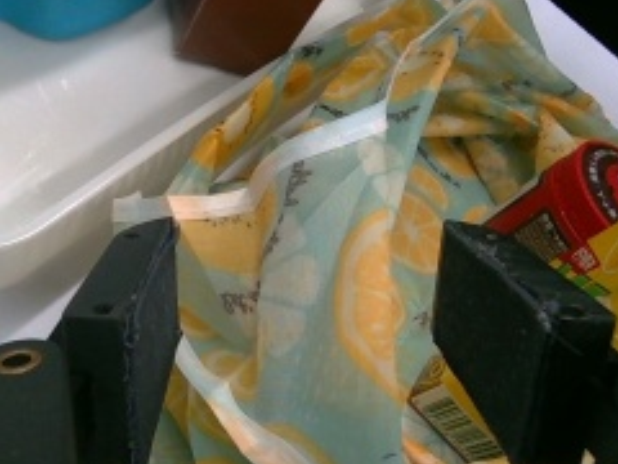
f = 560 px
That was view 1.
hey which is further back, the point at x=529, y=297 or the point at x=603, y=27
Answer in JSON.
{"result": "point at x=603, y=27"}
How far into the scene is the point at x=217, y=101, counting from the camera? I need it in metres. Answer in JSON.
{"result_m": 0.207}
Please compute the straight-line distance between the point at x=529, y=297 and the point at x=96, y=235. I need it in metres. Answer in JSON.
{"result_m": 0.156}
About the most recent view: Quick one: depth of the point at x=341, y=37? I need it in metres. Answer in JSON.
{"result_m": 0.239}
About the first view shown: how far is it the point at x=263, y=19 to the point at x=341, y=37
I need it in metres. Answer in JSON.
{"result_m": 0.036}
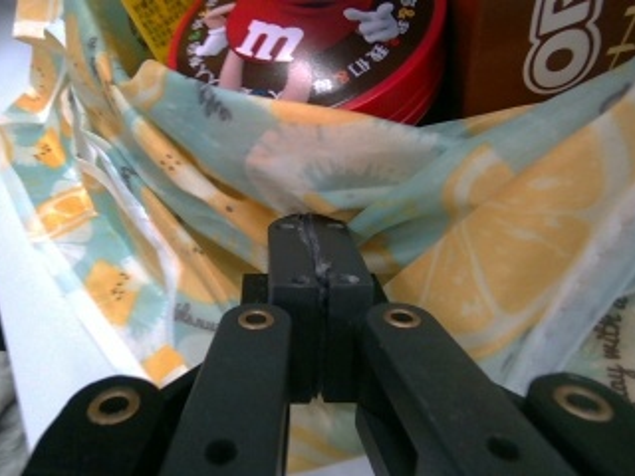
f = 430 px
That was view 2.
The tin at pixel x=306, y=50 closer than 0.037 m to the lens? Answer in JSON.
{"result": false}
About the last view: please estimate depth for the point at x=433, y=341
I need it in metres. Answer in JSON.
{"result_m": 0.067}
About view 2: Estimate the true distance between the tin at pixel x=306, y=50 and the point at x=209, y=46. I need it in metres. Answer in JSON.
{"result_m": 0.025}
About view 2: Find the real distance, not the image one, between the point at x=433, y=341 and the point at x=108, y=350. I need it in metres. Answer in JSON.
{"result_m": 0.127}
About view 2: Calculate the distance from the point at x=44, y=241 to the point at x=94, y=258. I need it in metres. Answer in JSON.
{"result_m": 0.031}
